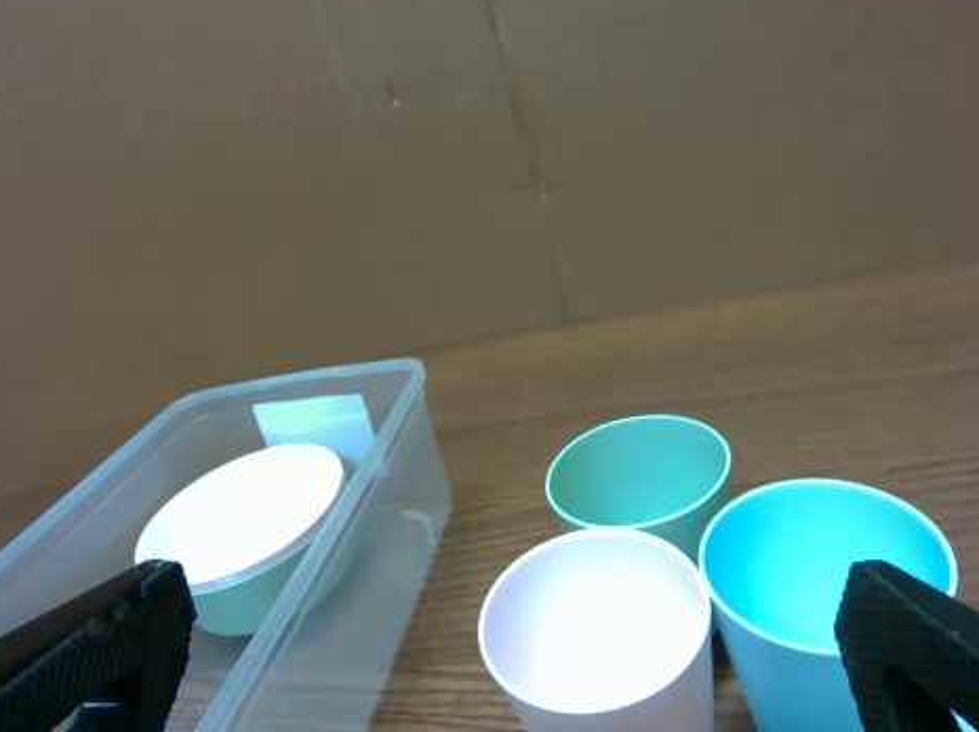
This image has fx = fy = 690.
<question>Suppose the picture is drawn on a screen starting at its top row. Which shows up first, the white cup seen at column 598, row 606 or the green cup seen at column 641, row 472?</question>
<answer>the green cup</answer>
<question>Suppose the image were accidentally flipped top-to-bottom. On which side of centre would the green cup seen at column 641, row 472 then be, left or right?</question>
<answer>right</answer>
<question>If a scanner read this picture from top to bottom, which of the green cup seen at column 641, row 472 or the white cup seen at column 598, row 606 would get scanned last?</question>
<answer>the white cup</answer>
